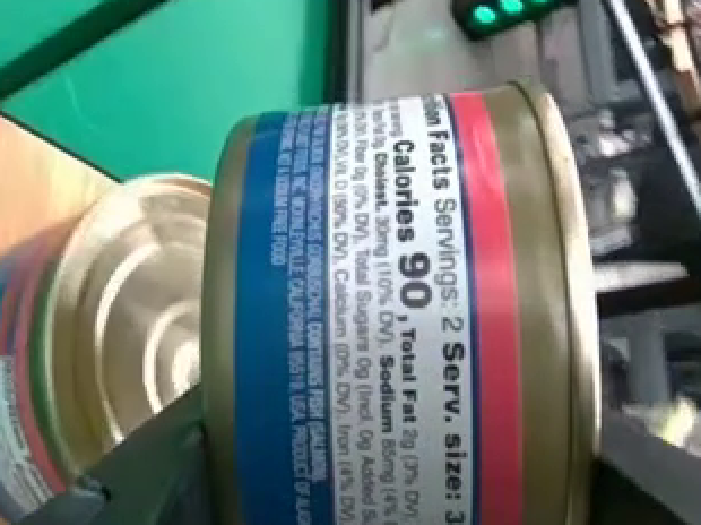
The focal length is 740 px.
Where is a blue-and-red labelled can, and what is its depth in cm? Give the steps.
Location: (399, 311)
Endpoints: (202, 359), (595, 359)
Apparent span = 595 - 202 = 393 px
Physical span ≈ 4.4 cm
Distance from the camera = focal length × physical span / apparent span = 740 × 4.4 / 393 = 8.3 cm
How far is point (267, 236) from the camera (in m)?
0.085
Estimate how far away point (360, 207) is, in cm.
8.4
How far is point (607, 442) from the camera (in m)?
0.085
